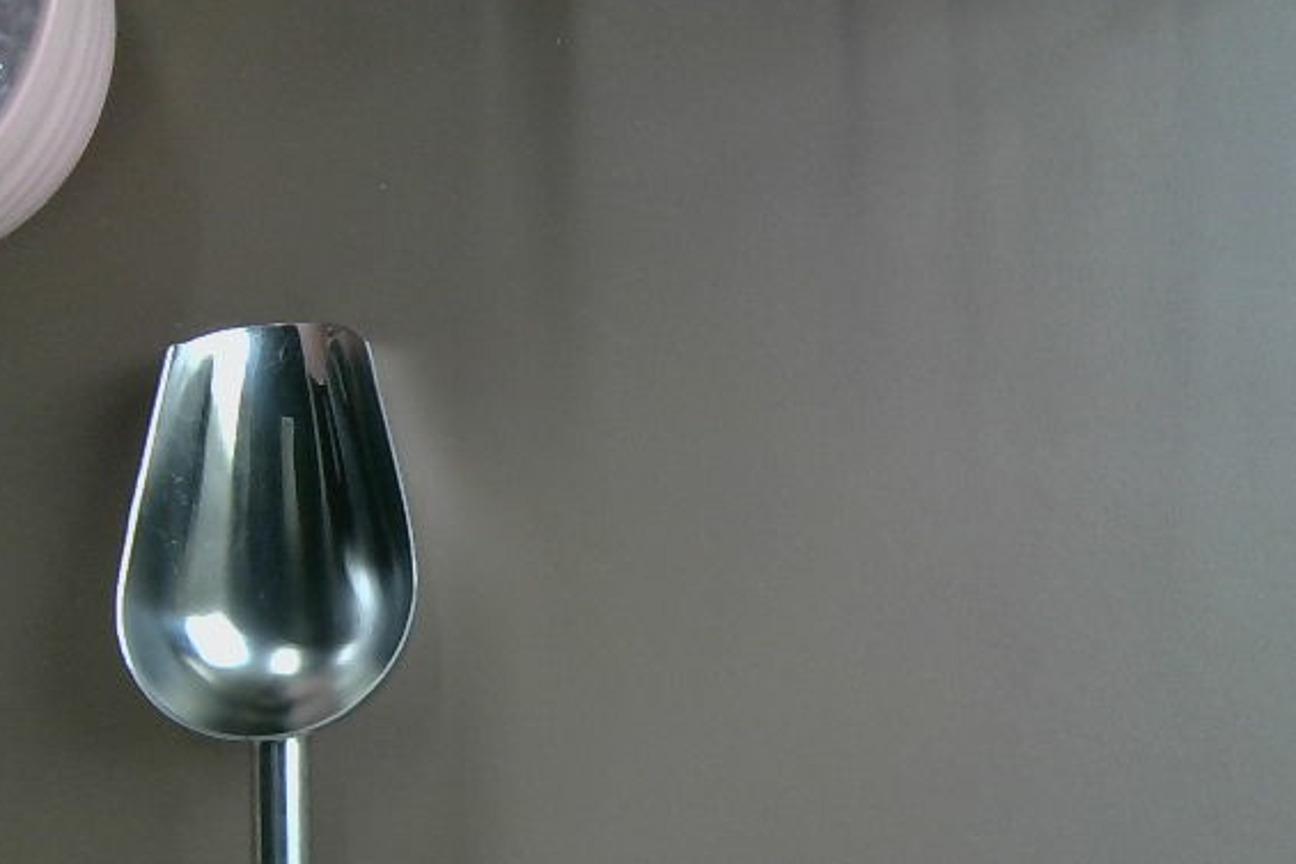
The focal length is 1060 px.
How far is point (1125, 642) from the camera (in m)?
0.407
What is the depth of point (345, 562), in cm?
37.0
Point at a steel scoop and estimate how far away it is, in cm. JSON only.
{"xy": [267, 544], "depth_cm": 37.1}
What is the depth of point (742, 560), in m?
0.399
